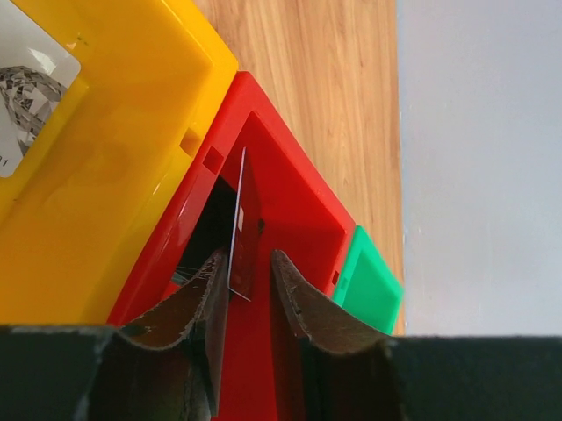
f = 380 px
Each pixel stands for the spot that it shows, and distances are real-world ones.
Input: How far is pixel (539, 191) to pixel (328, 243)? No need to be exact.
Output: ~337 millimetres
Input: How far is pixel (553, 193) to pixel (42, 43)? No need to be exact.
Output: ~475 millimetres
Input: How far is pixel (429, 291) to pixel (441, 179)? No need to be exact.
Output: ~175 millimetres
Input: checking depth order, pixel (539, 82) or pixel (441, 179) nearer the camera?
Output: pixel (539, 82)
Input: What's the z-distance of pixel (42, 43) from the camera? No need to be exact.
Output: ~132 millimetres
